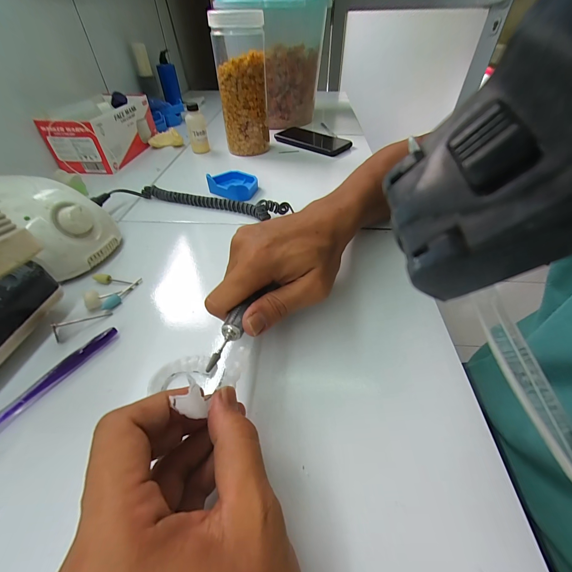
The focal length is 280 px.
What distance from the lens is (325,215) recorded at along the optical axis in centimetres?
25.5

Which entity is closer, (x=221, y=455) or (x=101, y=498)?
(x=101, y=498)

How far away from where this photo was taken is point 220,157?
1.895ft

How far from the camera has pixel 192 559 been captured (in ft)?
0.317

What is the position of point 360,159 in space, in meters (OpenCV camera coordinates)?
(0.159, -0.269, 0.589)

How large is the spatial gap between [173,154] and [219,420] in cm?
62.3

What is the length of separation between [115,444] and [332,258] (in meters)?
0.189

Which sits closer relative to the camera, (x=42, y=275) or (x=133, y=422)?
(x=133, y=422)

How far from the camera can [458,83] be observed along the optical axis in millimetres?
1873

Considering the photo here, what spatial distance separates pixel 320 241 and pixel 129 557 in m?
0.206

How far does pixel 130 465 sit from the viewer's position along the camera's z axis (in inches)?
4.38

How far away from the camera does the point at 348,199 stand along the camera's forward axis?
0.272 meters

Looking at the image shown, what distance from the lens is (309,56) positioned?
0.649m

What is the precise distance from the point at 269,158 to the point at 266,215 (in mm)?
245

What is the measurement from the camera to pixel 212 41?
47.4 cm

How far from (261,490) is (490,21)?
2134mm

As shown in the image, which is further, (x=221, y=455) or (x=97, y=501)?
(x=221, y=455)

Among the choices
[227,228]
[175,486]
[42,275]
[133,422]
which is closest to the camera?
[133,422]

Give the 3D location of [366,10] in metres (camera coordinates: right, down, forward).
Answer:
(0.526, -1.798, 1.808)

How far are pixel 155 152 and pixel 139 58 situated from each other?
320mm

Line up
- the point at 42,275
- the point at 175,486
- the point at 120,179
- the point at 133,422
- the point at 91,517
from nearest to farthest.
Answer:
the point at 91,517, the point at 133,422, the point at 175,486, the point at 42,275, the point at 120,179

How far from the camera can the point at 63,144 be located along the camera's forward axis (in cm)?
48.0

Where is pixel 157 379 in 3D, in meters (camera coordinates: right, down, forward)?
(-0.101, 0.073, 0.217)
